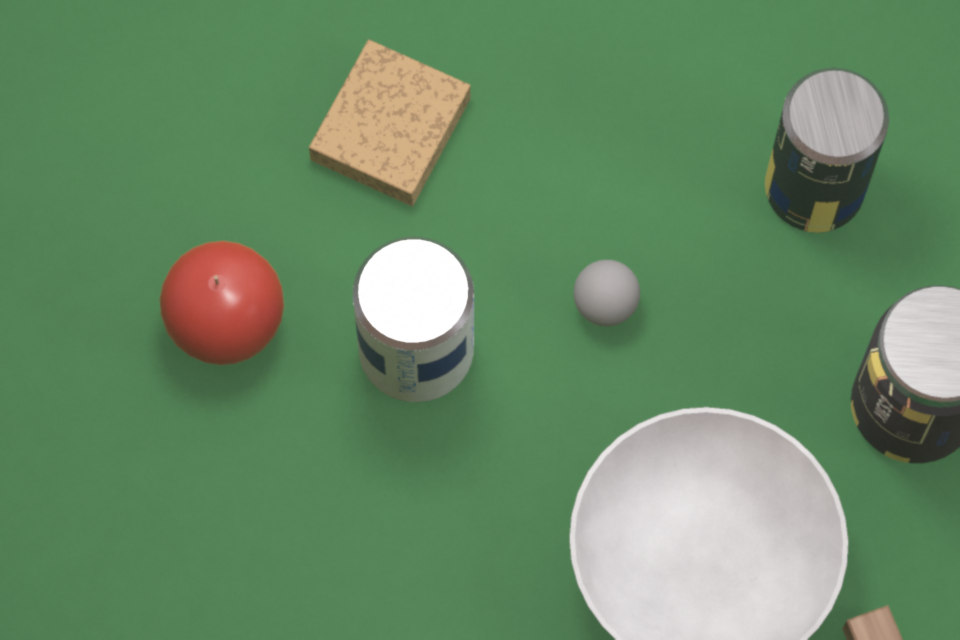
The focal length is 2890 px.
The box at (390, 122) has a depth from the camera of 1.9 meters.
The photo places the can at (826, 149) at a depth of 1.8 meters.
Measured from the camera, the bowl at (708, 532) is 1.8 meters away.
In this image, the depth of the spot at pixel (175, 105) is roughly 1.9 meters.
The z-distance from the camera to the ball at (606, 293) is 1.8 meters.
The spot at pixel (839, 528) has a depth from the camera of 1.8 meters.
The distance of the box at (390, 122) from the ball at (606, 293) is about 0.2 meters.
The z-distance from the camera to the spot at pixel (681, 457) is 1.8 meters.
